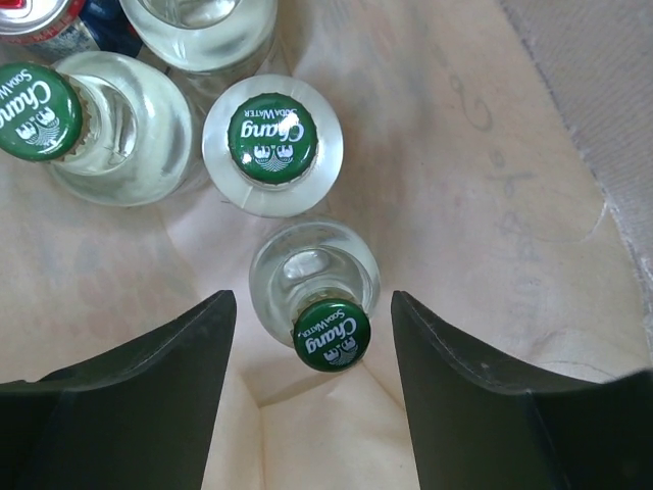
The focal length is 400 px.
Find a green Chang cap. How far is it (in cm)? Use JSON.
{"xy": [332, 335], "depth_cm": 13.4}
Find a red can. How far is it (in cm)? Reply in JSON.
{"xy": [31, 20], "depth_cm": 13.8}
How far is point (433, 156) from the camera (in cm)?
17.0
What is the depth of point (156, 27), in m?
0.154
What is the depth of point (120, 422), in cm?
7.0
